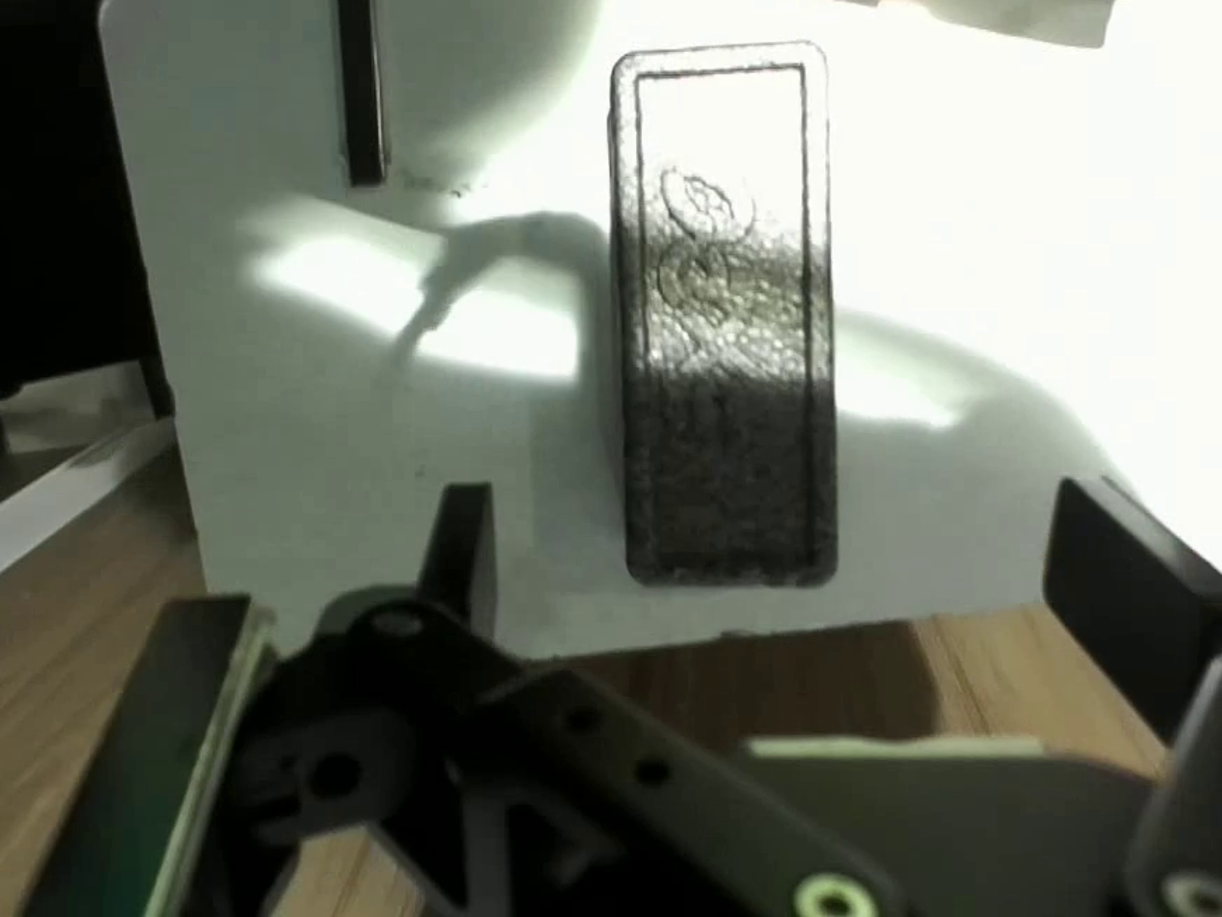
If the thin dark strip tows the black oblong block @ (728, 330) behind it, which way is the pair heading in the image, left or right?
left
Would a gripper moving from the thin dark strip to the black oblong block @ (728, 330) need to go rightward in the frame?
yes
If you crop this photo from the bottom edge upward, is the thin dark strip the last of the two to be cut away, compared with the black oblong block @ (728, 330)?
yes
